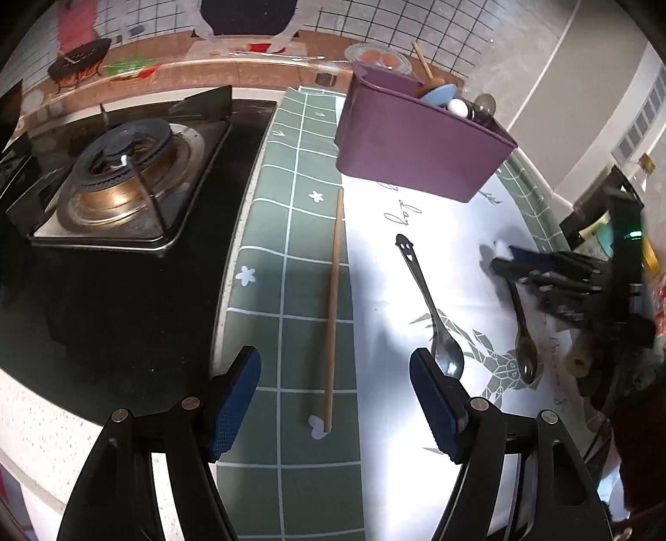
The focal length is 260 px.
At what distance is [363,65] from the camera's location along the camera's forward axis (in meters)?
0.213

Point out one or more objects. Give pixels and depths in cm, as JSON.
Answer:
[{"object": "wooden chopstick", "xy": [333, 303], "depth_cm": 18.0}, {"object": "gas stove", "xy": [118, 183], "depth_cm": 15.9}, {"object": "purple bin", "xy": [418, 136], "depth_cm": 21.7}, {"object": "smiley handle", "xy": [420, 282], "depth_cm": 21.0}]

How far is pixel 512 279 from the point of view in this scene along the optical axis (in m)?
0.203

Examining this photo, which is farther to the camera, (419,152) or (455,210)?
(455,210)

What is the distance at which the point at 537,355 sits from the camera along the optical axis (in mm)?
199

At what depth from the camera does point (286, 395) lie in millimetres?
140

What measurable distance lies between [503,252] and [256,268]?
0.229 m

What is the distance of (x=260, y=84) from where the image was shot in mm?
355

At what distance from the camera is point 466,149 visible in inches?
8.90

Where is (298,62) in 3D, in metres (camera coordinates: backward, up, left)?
(-0.334, 0.347, 0.056)

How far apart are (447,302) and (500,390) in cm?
9.2

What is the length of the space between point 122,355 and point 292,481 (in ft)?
0.425

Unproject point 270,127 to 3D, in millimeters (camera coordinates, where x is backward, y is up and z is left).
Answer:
(-287, 178, 78)

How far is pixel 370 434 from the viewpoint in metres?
0.138

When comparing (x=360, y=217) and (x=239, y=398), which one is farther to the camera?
(x=360, y=217)

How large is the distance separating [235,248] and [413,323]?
14.2 centimetres

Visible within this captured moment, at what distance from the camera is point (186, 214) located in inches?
7.26

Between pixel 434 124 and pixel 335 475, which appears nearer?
pixel 335 475
